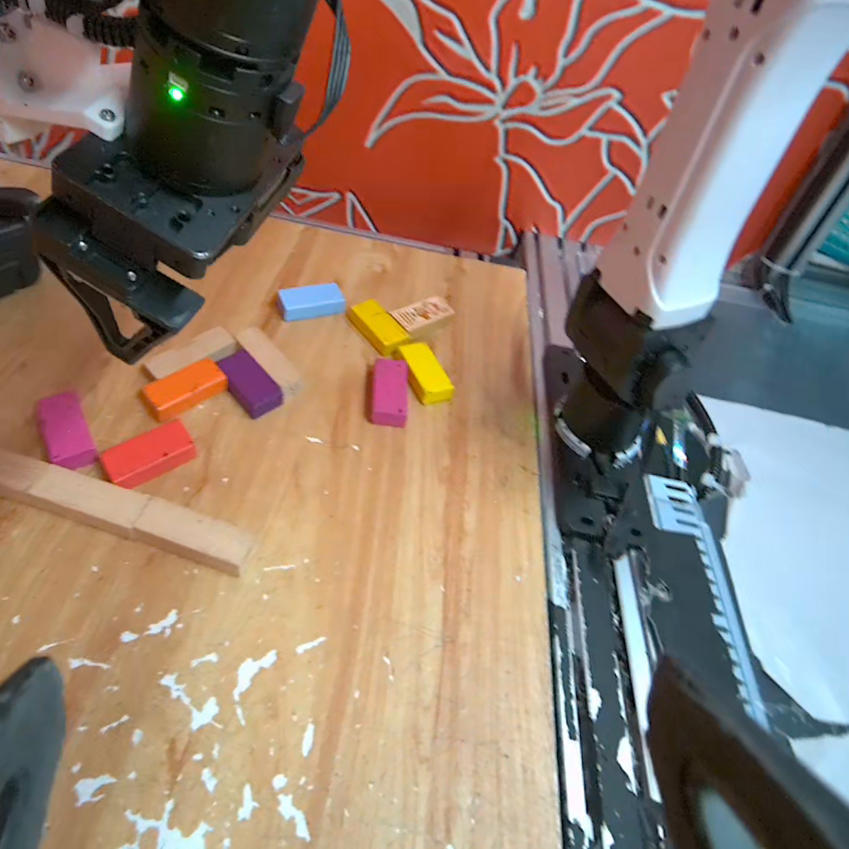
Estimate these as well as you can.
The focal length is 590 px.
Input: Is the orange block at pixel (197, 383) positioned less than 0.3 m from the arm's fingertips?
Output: nope
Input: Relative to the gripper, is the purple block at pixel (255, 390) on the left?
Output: yep
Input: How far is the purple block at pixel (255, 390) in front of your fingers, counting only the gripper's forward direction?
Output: 350 mm along the approach axis.
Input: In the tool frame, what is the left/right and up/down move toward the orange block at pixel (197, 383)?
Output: To center the orange block at pixel (197, 383) on the tool axis, the gripper moves 128 mm to the left and 147 mm down.
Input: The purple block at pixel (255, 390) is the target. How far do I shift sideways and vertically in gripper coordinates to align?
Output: Go 81 mm to the left and 153 mm down.
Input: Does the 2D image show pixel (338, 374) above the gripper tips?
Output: Yep.
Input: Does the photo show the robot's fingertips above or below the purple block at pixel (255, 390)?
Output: The robot's fingertips appear below the purple block at pixel (255, 390) in the photo.
